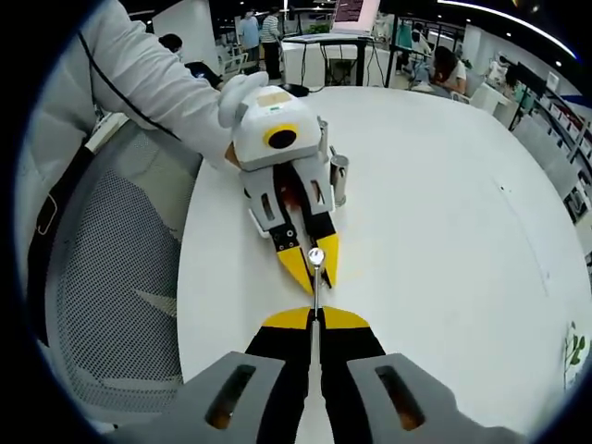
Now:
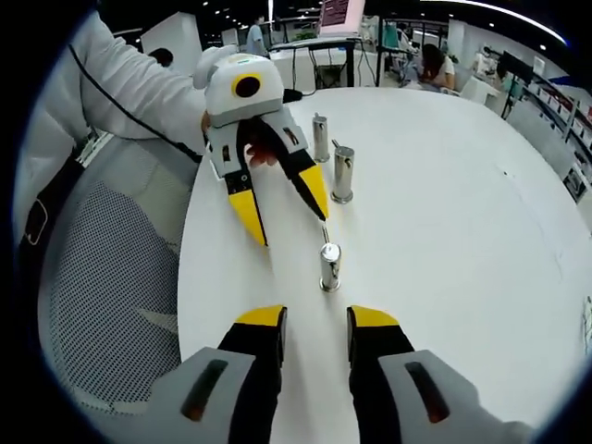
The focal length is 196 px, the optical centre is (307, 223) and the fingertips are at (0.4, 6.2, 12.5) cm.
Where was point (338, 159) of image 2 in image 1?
[333, 168]
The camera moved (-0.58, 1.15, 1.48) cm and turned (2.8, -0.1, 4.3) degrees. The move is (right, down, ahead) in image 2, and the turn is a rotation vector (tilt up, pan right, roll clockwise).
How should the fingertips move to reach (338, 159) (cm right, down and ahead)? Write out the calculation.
Match in image 1: (333, 168)
Lens distortion: too large to triangulate
Depth ≈ 18.3 cm
Right of the camera ≈ 2.9 cm
Down from the camera ≈ -6.2 cm
From the fingertips = (right, down, depth) - fingertips = (2.9, -6.2, 18.3) - (0.4, 6.2, 12.5) = (2.5, -12.4, 5.8) cm
Would closing now pinch that exact spot? no
